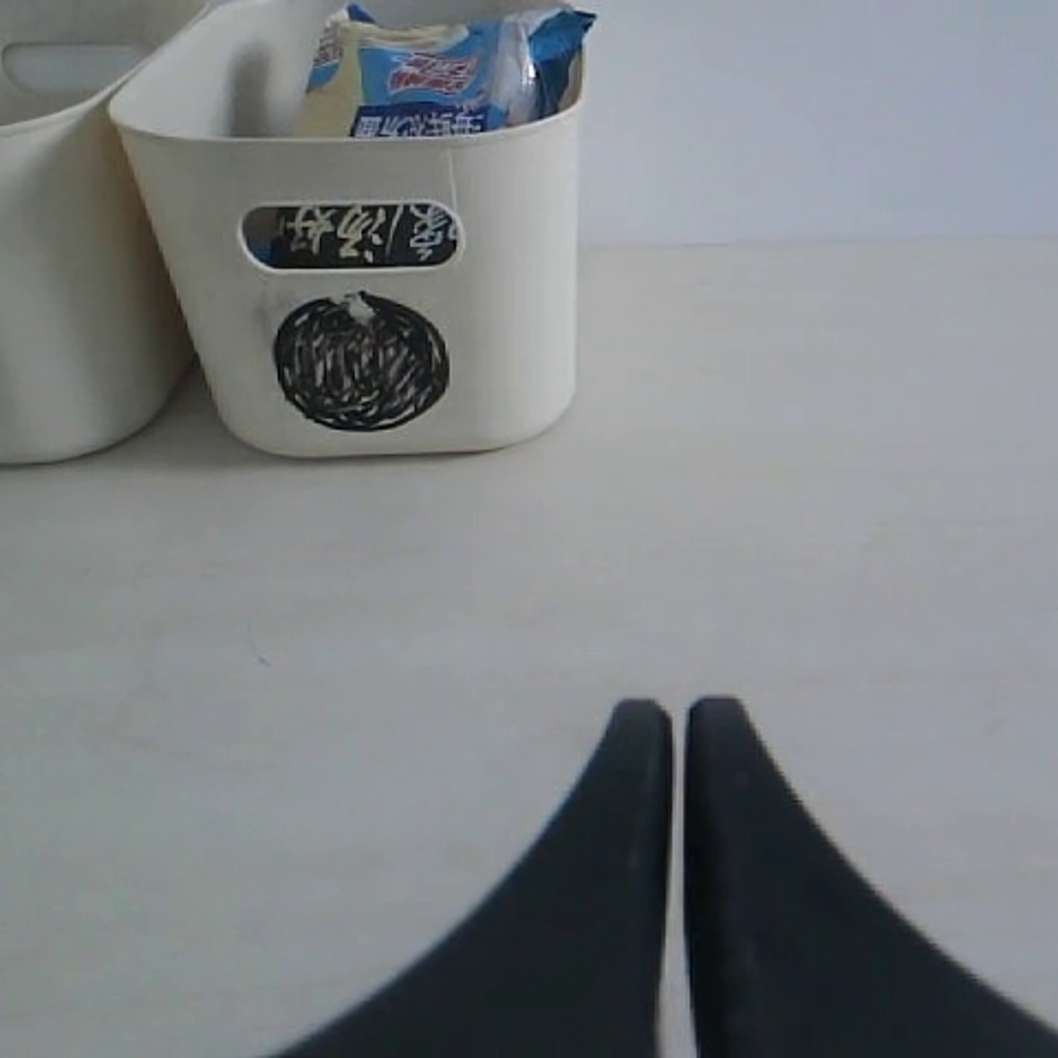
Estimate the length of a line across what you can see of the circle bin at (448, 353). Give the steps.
Actual span ≈ 15.6 cm
Edges: (155, 228), (576, 228)
Apparent span = 576 − 155 = 421 px
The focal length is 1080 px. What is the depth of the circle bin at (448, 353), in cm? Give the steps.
Distance from the camera = focal length × actual span ÷ apparent span = 1080 × 15.6 ÷ 421 = 40.0 cm
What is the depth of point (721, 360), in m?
0.547
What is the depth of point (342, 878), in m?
0.301
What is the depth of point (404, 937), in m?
0.287
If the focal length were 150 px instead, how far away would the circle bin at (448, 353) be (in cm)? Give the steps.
Distance from the camera = focal length × actual span ÷ apparent span = 150 × 15.6 ÷ 421 = 5.6 cm
